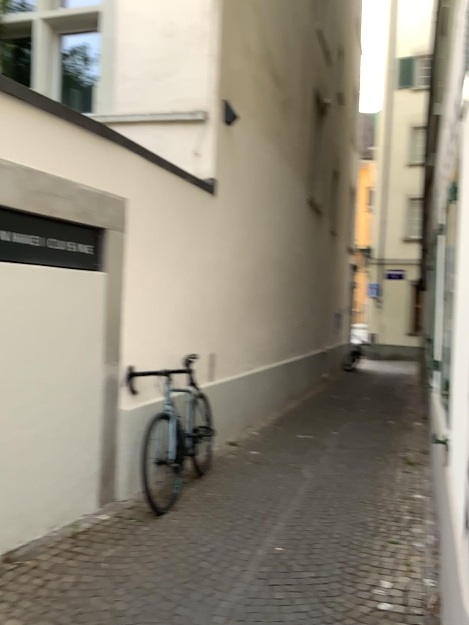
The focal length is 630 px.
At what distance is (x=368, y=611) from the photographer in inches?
116

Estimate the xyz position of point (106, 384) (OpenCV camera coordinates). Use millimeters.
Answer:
(-875, 495, 4278)

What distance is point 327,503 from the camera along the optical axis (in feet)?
14.9

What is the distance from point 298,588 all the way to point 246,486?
1738mm

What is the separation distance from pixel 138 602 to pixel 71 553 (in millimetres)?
641

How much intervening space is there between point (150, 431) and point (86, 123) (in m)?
2.31

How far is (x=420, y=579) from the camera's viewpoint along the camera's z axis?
3.26 meters

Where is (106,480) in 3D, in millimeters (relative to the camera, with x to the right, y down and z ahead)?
(-885, 1165, 4318)

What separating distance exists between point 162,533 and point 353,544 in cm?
117

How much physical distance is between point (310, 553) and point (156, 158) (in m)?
3.04

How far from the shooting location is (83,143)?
12.8 ft

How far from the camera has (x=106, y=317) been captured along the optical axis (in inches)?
167

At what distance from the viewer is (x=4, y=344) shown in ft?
11.0

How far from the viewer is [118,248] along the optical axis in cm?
428

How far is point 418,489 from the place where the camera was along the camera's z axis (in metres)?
4.86

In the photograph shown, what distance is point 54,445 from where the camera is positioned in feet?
12.4

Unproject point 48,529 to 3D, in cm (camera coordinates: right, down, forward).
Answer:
(-111, 130, 371)
